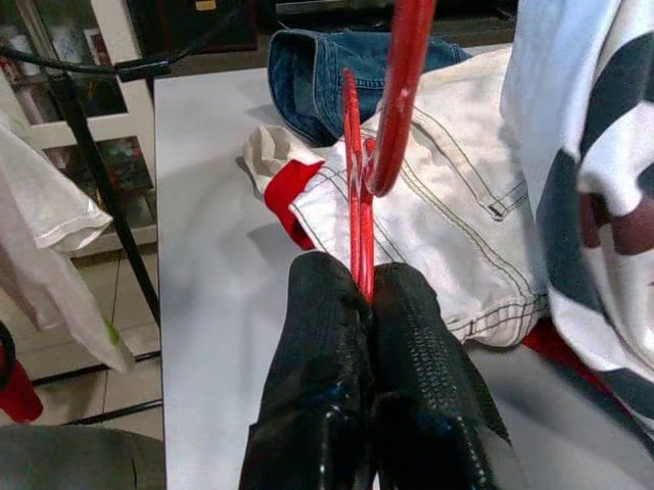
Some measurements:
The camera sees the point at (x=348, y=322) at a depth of 0.067 m.
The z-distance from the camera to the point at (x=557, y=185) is 0.144 m.
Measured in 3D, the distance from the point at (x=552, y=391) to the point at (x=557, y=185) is 0.128 m.
